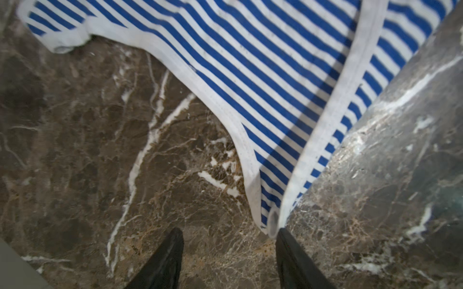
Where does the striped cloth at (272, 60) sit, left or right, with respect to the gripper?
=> Right!
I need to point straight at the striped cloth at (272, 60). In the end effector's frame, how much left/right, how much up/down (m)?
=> Go 0.032 metres to the right and 0.085 metres up.
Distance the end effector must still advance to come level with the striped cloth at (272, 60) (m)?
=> 0.070 metres along the approach axis.
